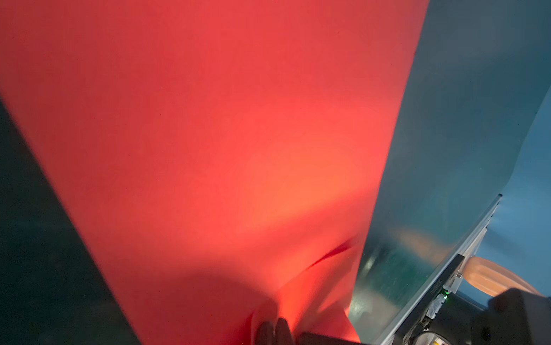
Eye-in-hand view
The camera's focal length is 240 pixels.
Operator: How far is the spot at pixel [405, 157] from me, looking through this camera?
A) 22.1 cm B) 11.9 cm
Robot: B
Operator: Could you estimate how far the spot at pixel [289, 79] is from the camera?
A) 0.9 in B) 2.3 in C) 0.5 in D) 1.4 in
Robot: B
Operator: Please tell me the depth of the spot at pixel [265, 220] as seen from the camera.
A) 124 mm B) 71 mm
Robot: B
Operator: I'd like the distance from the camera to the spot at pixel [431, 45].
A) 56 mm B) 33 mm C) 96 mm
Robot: C
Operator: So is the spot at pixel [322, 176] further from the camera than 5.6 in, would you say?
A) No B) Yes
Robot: A
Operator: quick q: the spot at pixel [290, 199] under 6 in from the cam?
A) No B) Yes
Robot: B
